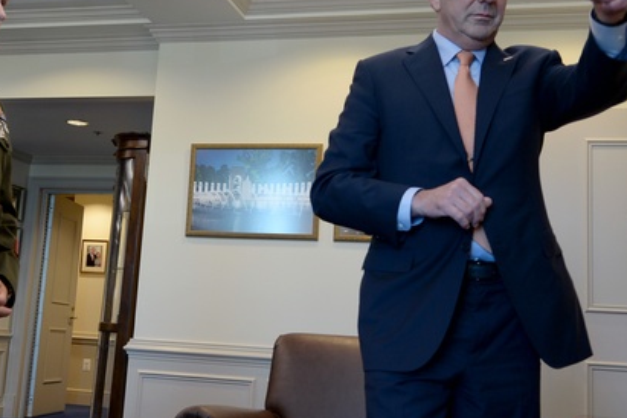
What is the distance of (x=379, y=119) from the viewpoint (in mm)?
2043

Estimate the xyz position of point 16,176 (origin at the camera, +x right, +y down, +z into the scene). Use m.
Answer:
(-2.78, -0.31, 8.65)

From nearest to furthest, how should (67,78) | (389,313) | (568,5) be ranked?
(389,313) < (568,5) < (67,78)

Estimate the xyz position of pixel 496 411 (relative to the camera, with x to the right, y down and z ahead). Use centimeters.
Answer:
(35, 39, 183)

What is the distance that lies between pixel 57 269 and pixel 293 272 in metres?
4.33

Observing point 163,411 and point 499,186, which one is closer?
point 499,186

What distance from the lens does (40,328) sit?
896cm

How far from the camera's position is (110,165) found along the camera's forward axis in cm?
894

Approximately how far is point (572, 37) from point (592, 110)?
3761 mm

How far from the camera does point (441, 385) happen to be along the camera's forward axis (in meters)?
1.83

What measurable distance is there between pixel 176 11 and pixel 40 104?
4.97 ft

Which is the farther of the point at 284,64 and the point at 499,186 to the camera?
the point at 284,64

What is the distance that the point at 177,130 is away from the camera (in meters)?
5.99

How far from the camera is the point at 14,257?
241 cm

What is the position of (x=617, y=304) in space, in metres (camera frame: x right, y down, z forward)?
(1.59, 0.50, 4.97)

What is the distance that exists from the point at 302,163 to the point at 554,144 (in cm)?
151

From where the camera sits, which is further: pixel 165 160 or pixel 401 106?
pixel 165 160

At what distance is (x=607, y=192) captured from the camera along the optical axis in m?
5.10

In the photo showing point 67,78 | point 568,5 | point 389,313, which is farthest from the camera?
point 67,78

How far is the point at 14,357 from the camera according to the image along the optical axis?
8791mm

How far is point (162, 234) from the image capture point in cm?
596

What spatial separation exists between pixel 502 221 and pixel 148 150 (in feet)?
15.4

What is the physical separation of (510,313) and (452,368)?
0.16 metres
